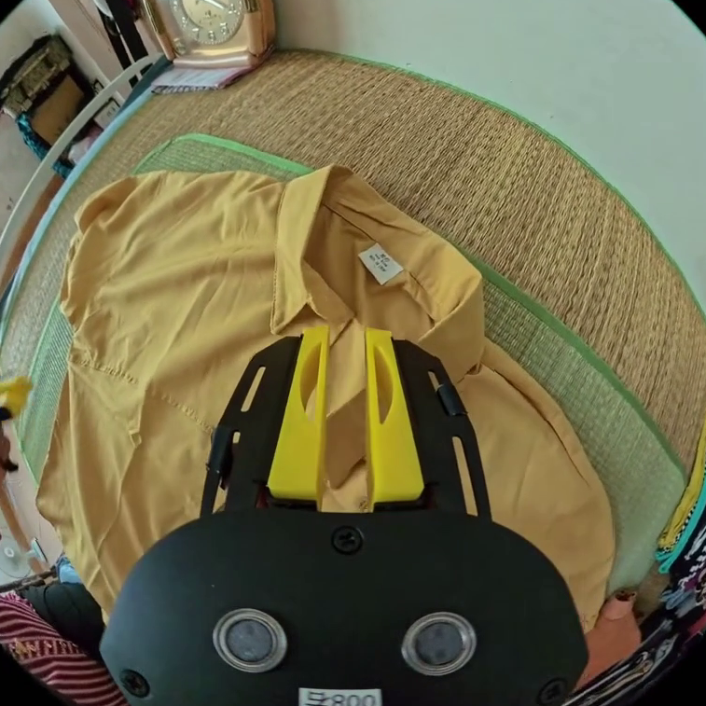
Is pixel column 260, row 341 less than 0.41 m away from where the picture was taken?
Yes.
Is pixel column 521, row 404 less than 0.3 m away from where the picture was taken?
Yes.
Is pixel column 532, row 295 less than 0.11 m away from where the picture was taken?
No.
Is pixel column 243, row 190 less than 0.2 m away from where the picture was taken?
No.
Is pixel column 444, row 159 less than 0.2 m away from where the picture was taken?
No.
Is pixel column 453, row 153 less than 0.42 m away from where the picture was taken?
Yes.
